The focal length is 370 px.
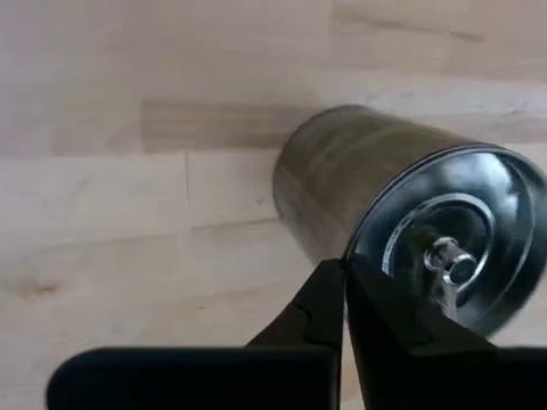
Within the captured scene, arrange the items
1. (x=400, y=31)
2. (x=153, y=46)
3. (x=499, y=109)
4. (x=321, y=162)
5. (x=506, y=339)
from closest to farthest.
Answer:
(x=321, y=162)
(x=153, y=46)
(x=400, y=31)
(x=499, y=109)
(x=506, y=339)

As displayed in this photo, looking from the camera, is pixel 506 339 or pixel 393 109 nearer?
pixel 393 109

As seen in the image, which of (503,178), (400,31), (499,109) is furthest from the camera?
(499,109)

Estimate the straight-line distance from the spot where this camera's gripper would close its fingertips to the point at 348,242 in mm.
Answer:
10

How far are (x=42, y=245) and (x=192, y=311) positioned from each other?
0.306ft

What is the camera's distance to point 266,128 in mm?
217

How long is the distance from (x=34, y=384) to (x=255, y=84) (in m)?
0.217

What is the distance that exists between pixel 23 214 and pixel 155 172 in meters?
0.065

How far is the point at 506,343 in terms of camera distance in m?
0.399

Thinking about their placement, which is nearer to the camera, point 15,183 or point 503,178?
point 503,178

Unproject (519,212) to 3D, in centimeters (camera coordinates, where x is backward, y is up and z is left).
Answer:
(-11.4, -0.2, -8.1)

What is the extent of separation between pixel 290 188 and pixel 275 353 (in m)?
0.146

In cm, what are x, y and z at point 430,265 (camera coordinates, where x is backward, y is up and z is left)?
(-11.3, -1.9, -5.0)

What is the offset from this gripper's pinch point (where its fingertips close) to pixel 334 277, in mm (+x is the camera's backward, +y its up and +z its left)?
(21, 2, 6)

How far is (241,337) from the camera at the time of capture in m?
0.267

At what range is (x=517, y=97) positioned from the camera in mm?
273

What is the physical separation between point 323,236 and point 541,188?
0.232 feet

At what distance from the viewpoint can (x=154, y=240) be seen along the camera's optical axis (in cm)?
22.0

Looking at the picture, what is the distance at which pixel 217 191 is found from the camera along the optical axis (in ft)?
0.727

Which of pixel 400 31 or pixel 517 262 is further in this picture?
pixel 400 31

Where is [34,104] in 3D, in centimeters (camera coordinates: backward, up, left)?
(-17.8, 4.6, 10.8)

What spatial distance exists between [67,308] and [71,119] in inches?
4.18

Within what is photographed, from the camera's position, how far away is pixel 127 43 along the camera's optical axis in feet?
0.593

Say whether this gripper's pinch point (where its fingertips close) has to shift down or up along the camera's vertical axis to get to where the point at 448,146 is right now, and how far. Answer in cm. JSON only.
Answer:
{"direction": "up", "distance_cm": 3.6}

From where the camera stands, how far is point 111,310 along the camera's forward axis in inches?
8.95

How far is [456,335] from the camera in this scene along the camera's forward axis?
58 millimetres

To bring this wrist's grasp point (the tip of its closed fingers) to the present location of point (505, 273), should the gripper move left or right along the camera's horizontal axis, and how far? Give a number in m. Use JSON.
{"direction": "right", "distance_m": 0.061}
